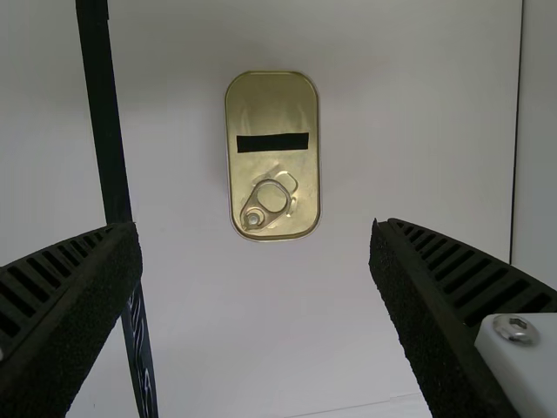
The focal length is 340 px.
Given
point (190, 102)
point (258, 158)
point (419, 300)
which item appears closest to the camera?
point (419, 300)

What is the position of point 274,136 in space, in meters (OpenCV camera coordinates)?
(-0.003, -0.043, 0.204)

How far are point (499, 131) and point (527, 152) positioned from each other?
26mm

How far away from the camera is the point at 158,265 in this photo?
0.253 meters

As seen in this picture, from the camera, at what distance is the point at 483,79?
26.2 cm

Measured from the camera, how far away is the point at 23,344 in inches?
2.48

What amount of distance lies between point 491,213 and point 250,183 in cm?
20.7

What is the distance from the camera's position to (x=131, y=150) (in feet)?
0.783

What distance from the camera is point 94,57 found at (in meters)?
0.227

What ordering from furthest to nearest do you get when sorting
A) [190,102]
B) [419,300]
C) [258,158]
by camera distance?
[190,102]
[258,158]
[419,300]

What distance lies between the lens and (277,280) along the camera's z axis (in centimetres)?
26.6

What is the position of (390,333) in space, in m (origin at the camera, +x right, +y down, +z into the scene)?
(0.093, 0.105, 0.285)

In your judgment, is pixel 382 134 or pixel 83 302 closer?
pixel 83 302

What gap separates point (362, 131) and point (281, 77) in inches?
3.41

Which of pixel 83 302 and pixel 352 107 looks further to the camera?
pixel 352 107

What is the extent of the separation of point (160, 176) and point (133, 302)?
9.7cm

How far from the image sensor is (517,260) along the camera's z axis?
0.281m

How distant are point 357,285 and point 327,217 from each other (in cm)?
6.2

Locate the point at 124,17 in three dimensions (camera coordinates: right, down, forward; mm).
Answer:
(-104, -127, 226)

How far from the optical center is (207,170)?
0.247 meters

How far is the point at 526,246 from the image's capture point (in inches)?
10.71

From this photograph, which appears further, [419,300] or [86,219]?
[86,219]
